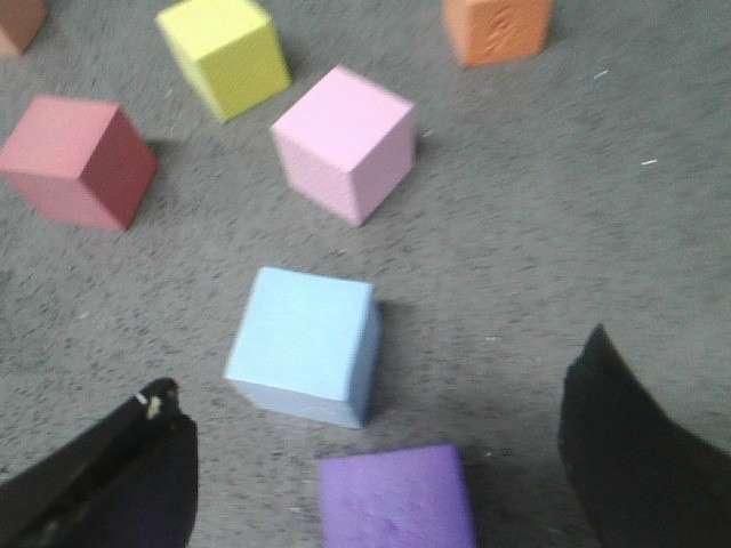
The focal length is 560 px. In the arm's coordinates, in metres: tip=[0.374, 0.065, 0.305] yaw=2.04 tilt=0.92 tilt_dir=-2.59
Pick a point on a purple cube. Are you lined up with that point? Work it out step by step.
Purple cube: at (400, 499)
Going straight down, the gripper lands at: (414, 510)
Gap right in the image ≈ -0.006 m
Gap up in the image ≈ 0.004 m
Image right, in the arm's axes = (cos(yaw), sin(yaw)) = (cos(2.04), sin(2.04)) = (-0.452, 0.892)
Image up, in the arm's axes = (-sin(yaw), cos(yaw)) = (-0.892, -0.452)
Move = gap right * image right + gap up * image up = -0.006 * (-0.452, 0.892) + 0.004 * (-0.892, -0.452) = (-0.001, -0.007) m
Target = tip + move = (0.374, 0.065) + (-0.001, -0.007) = (0.373, 0.058) m
Distance to move = sqrt((-0.001)^2 + (-0.007)^2) = 0.007 m
Lined up (within 0.02 m)? 0.007 < 0.02, so yes
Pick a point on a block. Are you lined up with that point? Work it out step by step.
Block: at (344, 142)
Going straight down, the gripper lands at: (414, 510)
Gap right in the image ≈ -0.029 m
Gap up in the image ≈ 0.195 m
Image right, in the arm's axes = (cos(yaw), sin(yaw)) = (cos(2.04), sin(2.04)) = (-0.452, 0.892)
Image up, in the arm's axes = (-sin(yaw), cos(yaw)) = (-0.892, -0.452)
Move = gap right * image right + gap up * image up = -0.029 * (-0.452, 0.892) + 0.195 * (-0.892, -0.452) = (-0.161, -0.114) m
Target = tip + move = (0.374, 0.065) + (-0.161, -0.114) = (0.213, -0.049) m
Distance to move = sqrt((-0.161)^2 + (-0.114)^2) = 0.197 m
Lined up (within 0.02 m)? 0.197 >= 0.02, so no
